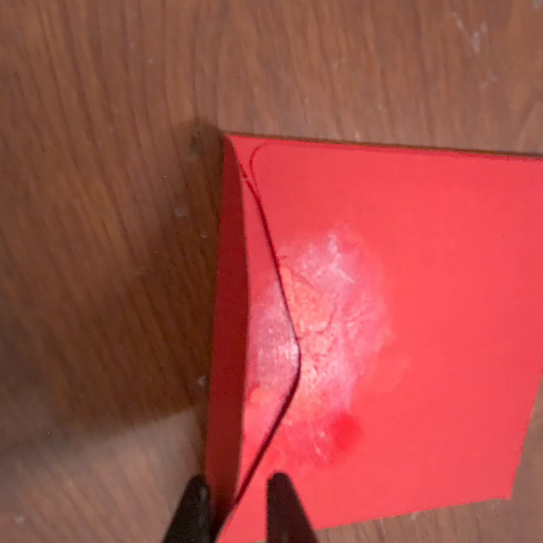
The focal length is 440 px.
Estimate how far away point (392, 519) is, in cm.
14.9
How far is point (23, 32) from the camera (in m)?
0.09
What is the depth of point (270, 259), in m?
0.10
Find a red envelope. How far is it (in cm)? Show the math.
Position in the image: (424, 325)
Opposite edges: (389, 517), (415, 149)
Apparent size = sqrt((415 - 389)^2 + (517 - 149)^2) = 369 px
Actual size: about 10.4 cm
Depth = focal length * actual size / apparent size = 440 * 10.4 / 369 = 12.4 cm
